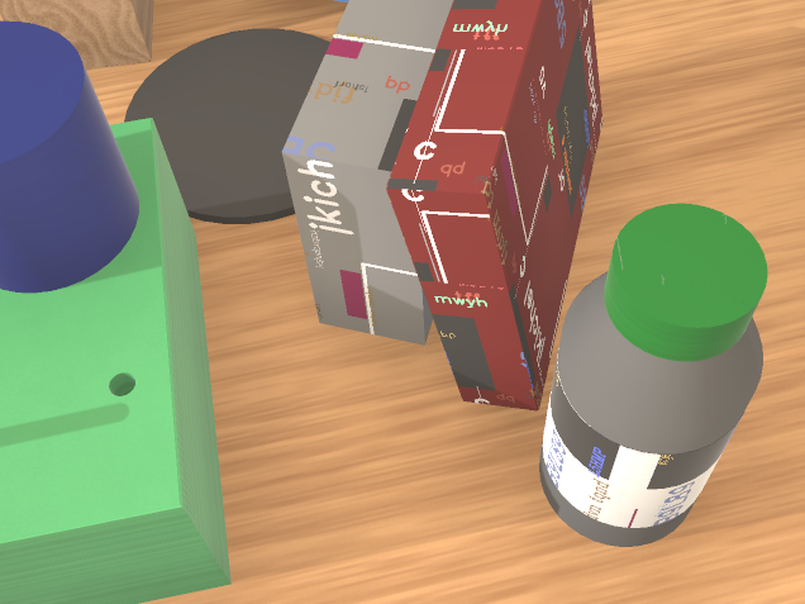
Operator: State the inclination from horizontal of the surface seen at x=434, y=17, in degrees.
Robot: about 0 deg
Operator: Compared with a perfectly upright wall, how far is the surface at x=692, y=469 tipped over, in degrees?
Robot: about 0 deg
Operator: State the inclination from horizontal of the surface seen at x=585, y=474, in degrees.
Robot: about 90 deg
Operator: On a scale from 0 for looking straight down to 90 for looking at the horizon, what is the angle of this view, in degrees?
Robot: about 33 deg
